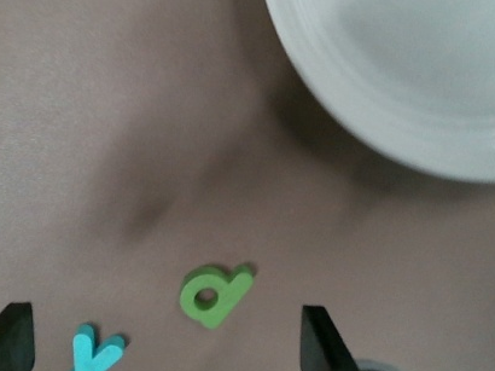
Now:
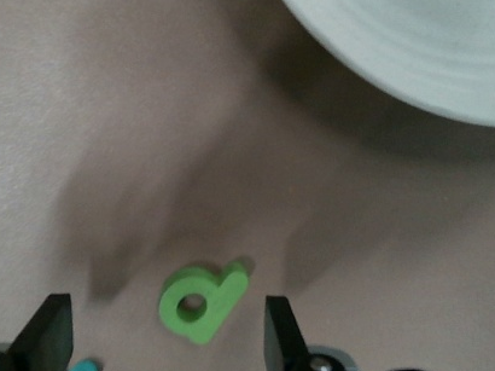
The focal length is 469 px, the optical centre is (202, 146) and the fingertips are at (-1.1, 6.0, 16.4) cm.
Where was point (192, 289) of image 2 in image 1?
[207, 284]
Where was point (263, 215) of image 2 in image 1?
[268, 229]
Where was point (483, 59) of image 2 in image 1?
[451, 122]
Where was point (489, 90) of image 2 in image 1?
[452, 147]
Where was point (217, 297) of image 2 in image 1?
[227, 292]
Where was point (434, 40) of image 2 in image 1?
[413, 104]
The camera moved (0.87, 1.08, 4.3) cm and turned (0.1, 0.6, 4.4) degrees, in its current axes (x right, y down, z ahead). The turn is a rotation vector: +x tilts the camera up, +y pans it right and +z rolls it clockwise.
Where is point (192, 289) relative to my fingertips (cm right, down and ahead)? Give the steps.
Same point in image 1: (207, 284)
Lens distortion: small
With the camera's turn undone = (207, 284) rotated by (-0.1, -0.6, -4.4) degrees = (213, 284)
Disparity in x = 213 - 192 = 21 px
Pixels from centre = 213 - 202 = 11 px
Depth = (focal length × move right - pixels from centre × move ahead) / disparity = (469 × 0.87 - 11 × 4.3) / 21 = (408.03 - 47.3) / 21 = 360.73 / 21 = 17.2 cm
Right of the camera = (x - centre x) × depth / focal length = (192 - 202) × 17.2 / 469 = -0.4 cm
Down from the camera = (y - centre y) × depth / focal length = (289 - 146) × 17.2 / 469 = 5.2 cm
Offset = (right, down, depth) - fingertips = (-0.4, 5.2, 17.2) - (-1.1, 6.0, 16.4) = (0.7, -0.8, 0.8) cm
If I closed now, would that point be between the fingertips? maybe
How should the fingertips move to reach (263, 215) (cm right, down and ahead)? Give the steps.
Same point in image 1: (268, 229)
Lens distortion: small, but the shift is too small to rely on once the turn is undone
Depth by eye ≈ 16.9 cm
Right of the camera = (x - centre x) × depth / focal length = (263 - 202) × 16.9 / 469 = 2.2 cm
Down from the camera = (y - centre y) × depth / focal length = (215 - 146) × 16.9 / 469 = 2.5 cm
Offset = (right, down, depth) - fingertips = (2.2, 2.5, 16.9) - (-1.1, 6.0, 16.4) = (3.3, -3.5, 0.5) cm
If I closed now, would that point be between the fingertips? no
